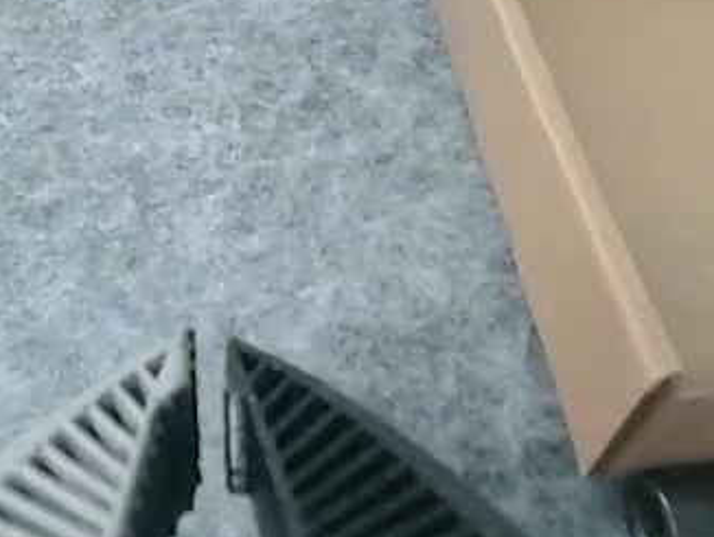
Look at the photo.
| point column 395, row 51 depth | 0.26 m. |
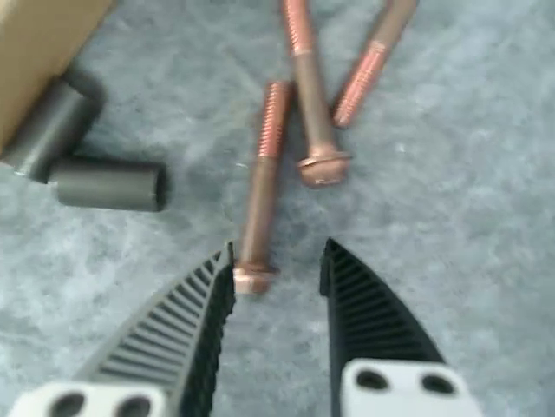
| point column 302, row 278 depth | 0.14 m. |
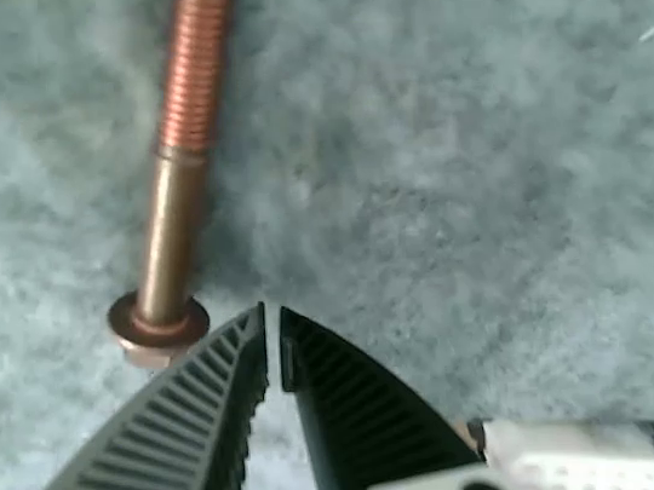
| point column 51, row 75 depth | 0.10 m. |
